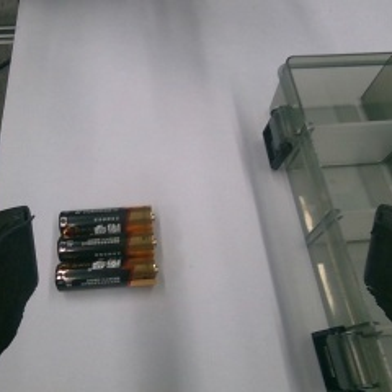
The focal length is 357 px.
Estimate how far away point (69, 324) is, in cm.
17.5
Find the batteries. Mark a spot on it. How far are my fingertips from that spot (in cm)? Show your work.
Where the fingertips would meet: pixel (197, 216), depth ≈ 11.2 cm
Batteries: pixel (105, 247), depth ≈ 17.9 cm
Ahead = object depth - fingertip depth = 17.9 - 11.2 = 6.7 cm
Right of the fingertips ≈ -4.1 cm
Down from the fingertips ≈ 1.9 cm
Total distance = √(ahead² + right² + down²) = √(6.7² + (-4.1)² + 1.9²) = 8.1 cm
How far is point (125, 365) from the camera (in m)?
0.167
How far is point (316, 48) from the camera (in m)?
0.264
